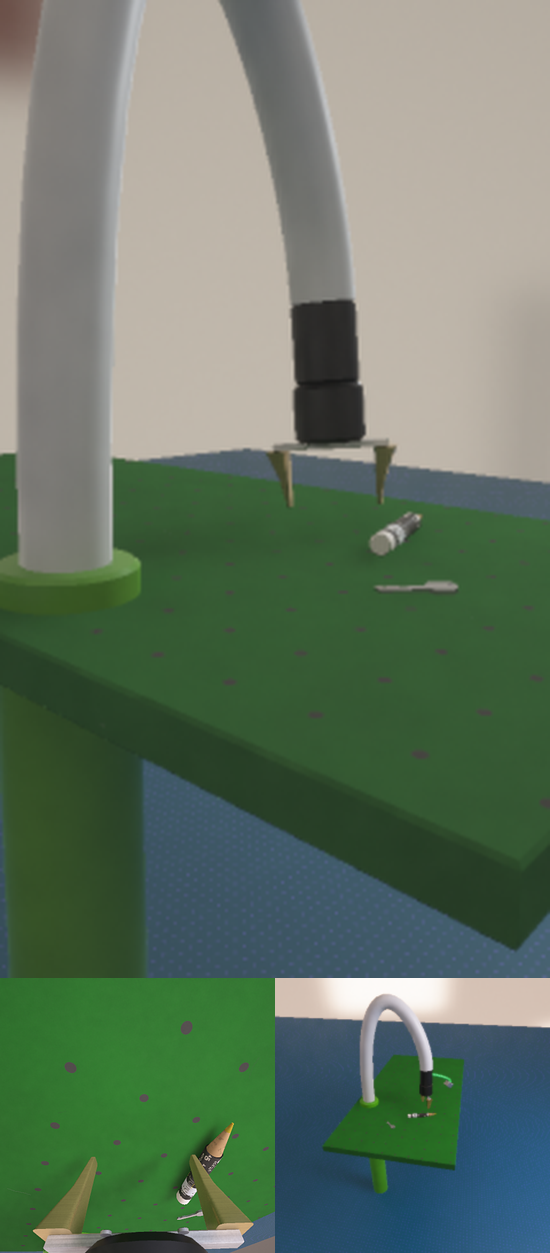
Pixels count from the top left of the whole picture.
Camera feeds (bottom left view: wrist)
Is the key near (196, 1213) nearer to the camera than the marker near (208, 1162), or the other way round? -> marker
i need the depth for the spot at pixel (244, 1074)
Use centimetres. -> 10
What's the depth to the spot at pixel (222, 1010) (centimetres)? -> 8
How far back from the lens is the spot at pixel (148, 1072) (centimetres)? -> 10
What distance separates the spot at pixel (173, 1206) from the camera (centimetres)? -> 23
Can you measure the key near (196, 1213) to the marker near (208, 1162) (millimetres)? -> 165
